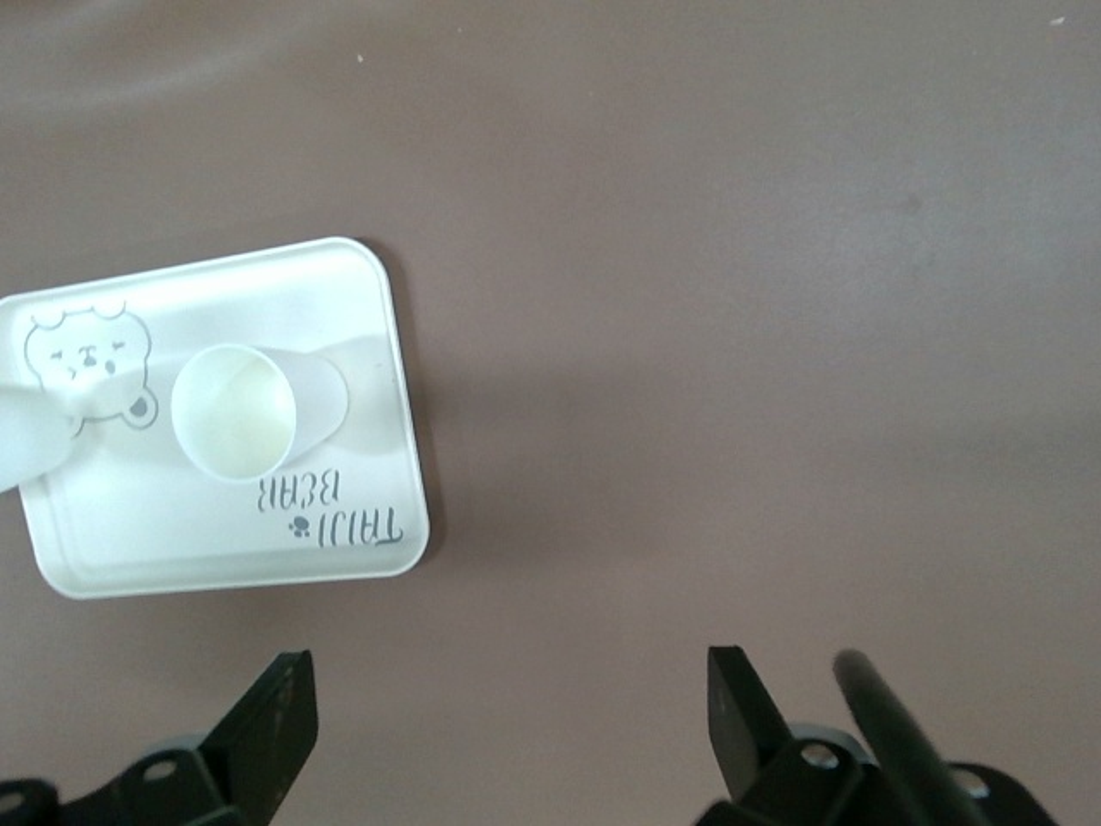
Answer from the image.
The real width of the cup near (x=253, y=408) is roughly 3.8 in.
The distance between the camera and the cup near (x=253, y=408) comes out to 16.7 in.
